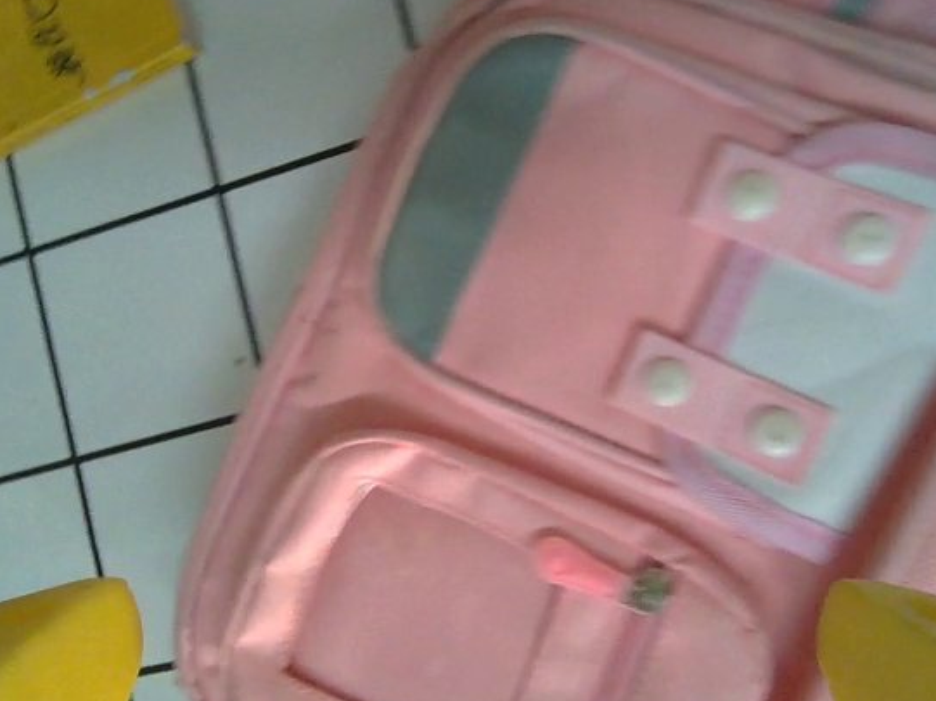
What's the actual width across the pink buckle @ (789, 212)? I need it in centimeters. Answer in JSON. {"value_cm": 2.5}
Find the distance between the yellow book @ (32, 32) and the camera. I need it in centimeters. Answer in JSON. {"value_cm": 30.4}
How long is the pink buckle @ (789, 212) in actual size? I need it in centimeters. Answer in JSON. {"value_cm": 5.9}
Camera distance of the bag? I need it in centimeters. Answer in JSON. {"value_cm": 20.8}
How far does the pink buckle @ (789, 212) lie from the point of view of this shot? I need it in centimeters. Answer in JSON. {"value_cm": 19.4}
